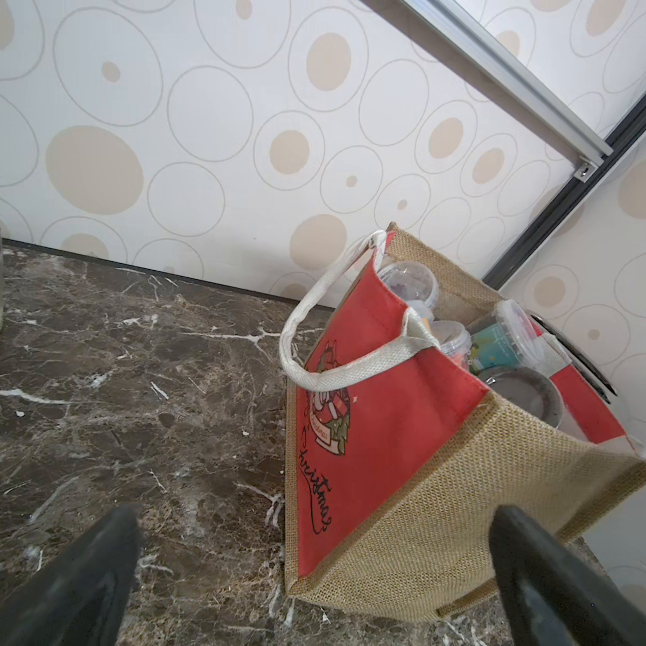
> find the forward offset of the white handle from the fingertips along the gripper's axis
147 mm
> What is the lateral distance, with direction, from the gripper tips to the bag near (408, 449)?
right: 67 mm
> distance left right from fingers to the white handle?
right: 68 mm
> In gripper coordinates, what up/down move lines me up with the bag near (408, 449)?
down: 101 mm
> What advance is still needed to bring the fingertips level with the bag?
126 mm
